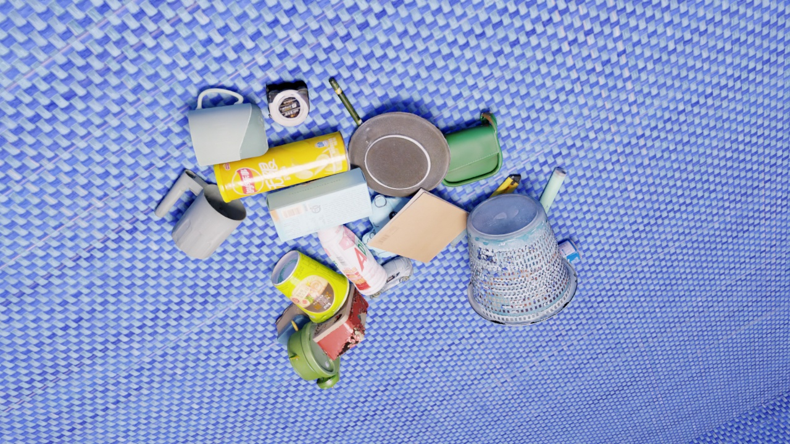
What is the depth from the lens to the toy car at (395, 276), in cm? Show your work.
Edge pixels: (369, 295), (413, 272)
Actual span parallel to the image plane ≈ 10.4 cm
Span in the image = √((413 - 369)² + (295 - 272)²) = 50 px
Focal length ≈ 570 px
Distance from the camera = focal length × actual span / span in the image = 570 × 10.4 / 50 = 118.6 cm
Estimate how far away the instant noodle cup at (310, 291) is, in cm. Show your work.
Edge pixels: (281, 257), (339, 309)
Actual span parallel to the image plane ≈ 15.2 cm
Span in the image = √((339 - 281)² + (309 - 257)²) = 78 px
Distance from the camera = focal length × actual span / span in the image = 570 × 15.2 / 78 = 111.1 cm
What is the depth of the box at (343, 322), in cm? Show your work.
Edge pixels: (366, 300), (323, 350)
Actual span parallel to the image plane ≈ 13.3 cm
Span in the image = √((366 - 323)² + (350 - 300)²) = 66 px
Distance from the camera = focal length × actual span / span in the image = 570 × 13.3 / 66 = 114.9 cm
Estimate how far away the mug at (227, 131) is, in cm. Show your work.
Edge pixels: (189, 126), (265, 127)
Actual span parallel to the image plane ≈ 11.6 cm
Span in the image = √((265 - 189)² + (127 - 126)²) = 76 px
Distance from the camera = focal length × actual span / span in the image = 570 × 11.6 / 76 = 87.0 cm
